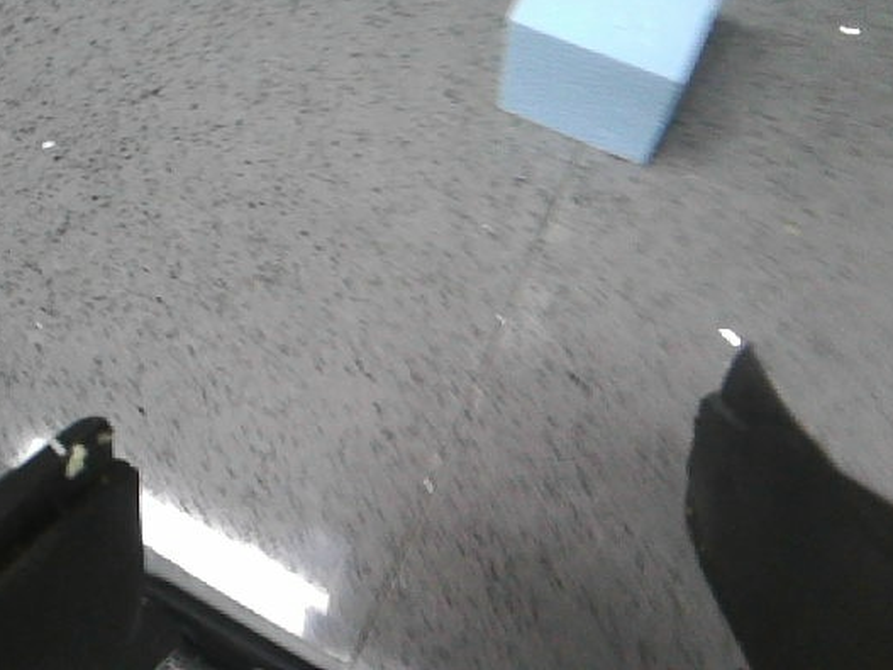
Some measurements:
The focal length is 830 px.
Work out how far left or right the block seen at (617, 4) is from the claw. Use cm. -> Right by 7.1 cm.
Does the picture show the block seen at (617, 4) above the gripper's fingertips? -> Yes.
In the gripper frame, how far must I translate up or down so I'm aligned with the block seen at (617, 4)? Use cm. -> Up by 4.7 cm.
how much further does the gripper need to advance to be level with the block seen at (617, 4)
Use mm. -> Around 194 mm.
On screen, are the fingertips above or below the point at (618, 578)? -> Above.
